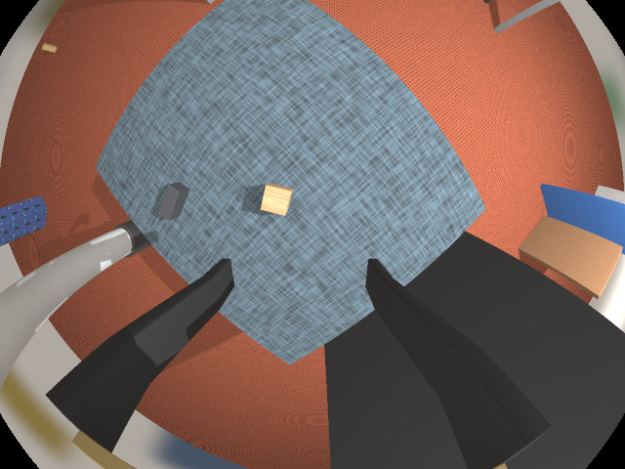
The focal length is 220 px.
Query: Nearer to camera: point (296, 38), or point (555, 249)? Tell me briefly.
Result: Point (296, 38) is closer to the camera.
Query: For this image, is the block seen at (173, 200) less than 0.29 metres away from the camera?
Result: No
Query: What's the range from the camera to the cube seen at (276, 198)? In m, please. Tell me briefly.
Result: Roughly 0.380 metres from the viewpoint.
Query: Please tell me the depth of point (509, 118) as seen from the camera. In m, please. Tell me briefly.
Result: It's about 0.954 metres away.
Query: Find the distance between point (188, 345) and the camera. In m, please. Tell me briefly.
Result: 1.467 metres.
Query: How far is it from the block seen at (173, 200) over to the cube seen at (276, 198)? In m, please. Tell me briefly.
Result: About 0.212 metres, straight-line.
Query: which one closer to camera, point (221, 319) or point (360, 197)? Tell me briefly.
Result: Point (360, 197), by the look of it.
